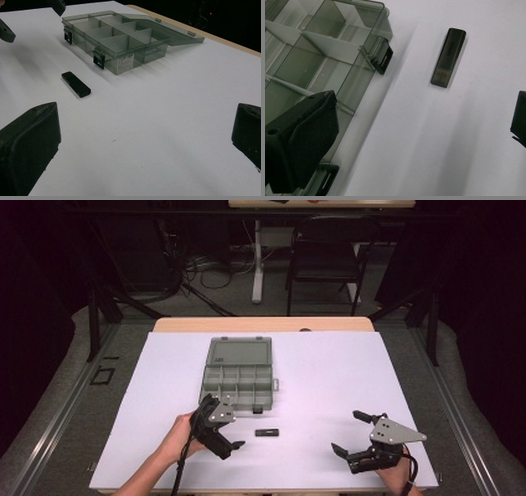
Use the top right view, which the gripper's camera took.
**Does the stick at (449,56) have a width larger than 3.9 centimeters?**
no

**what is distance of the stick at (449,56) to the camera
Give it in centimeters.**
17.0 centimeters

